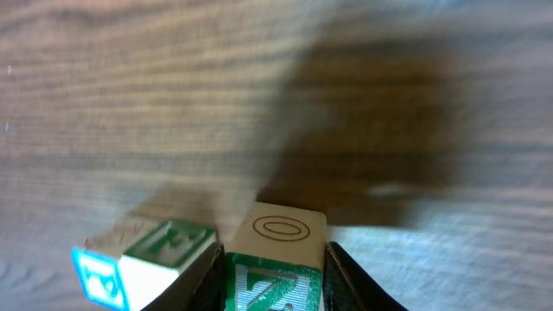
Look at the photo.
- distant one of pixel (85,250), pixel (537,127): Pixel (85,250)
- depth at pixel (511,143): 7.9 cm
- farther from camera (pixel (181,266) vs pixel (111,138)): Pixel (111,138)
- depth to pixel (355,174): 9.8 cm
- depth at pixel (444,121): 8.3 cm
